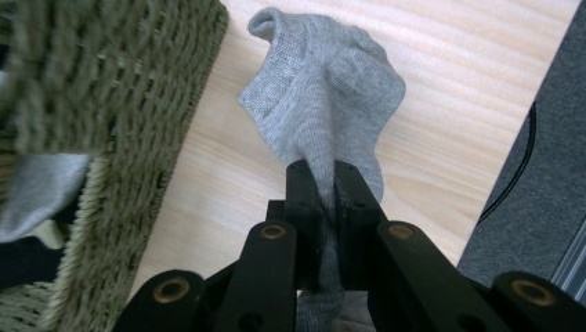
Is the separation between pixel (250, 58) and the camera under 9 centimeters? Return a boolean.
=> false
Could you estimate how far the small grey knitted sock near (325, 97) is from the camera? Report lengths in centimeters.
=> Around 11.7 centimeters.
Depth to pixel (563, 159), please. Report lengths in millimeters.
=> Looks like 767 millimeters.
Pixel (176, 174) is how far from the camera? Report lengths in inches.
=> The camera is 7.5 inches from pixel (176, 174).
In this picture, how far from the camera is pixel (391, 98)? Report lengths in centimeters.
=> 13.9 centimeters.
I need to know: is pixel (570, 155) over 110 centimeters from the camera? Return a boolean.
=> false
